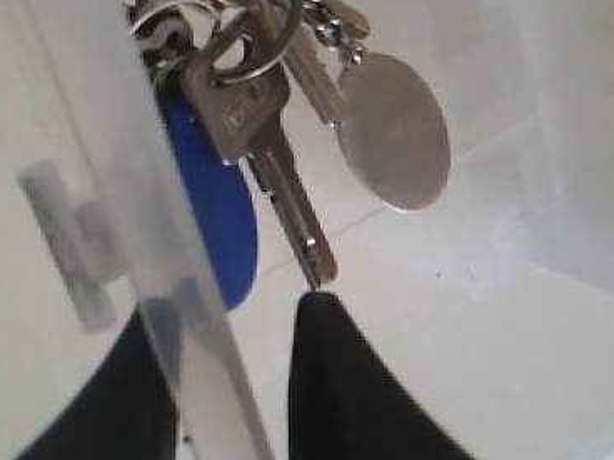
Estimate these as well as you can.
By my estimate, pixel (x=87, y=367) is 33.6 cm from the camera.
By my estimate, pixel (x=89, y=439) is 8.0 cm from the camera.
By my estimate, pixel (x=4, y=92) is 29.0 cm from the camera.
By my estimate, pixel (x=9, y=229) is 30.4 cm from the camera.
By my estimate, pixel (x=10, y=167) is 29.9 cm from the camera.
By my estimate, pixel (x=29, y=109) is 29.7 cm from the camera.
